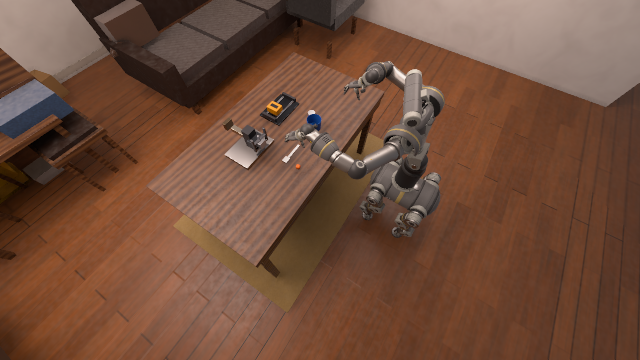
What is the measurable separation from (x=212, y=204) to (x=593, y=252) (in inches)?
126.38

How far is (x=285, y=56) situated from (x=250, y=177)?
2527 mm

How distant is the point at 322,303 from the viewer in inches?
79.77

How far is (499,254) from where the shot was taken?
87.62 inches

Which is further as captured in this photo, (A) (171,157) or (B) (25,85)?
(A) (171,157)

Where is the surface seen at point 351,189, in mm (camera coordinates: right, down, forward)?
(313, 94, 2500)

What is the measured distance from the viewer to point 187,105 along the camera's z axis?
8.961 feet

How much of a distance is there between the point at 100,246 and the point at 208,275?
103.1cm

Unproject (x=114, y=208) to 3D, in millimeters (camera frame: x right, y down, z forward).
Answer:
(-1958, 272, 2398)

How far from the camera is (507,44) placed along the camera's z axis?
124.69 inches

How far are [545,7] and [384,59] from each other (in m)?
1.741

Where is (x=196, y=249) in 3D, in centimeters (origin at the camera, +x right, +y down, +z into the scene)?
(-109.0, 61.4, 222.2)

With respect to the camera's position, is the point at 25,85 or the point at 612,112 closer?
the point at 25,85

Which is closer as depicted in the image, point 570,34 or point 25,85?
point 25,85

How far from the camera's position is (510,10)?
9.553 ft

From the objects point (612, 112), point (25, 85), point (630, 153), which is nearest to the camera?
point (25, 85)

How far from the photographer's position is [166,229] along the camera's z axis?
2305mm

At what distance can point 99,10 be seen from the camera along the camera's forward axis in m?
2.386

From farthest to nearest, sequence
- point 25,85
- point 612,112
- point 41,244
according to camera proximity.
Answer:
1. point 612,112
2. point 41,244
3. point 25,85

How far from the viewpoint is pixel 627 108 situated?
3084 mm

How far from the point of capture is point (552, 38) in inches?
113.88

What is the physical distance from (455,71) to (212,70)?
307.7 centimetres

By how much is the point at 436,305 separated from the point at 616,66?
10.934ft
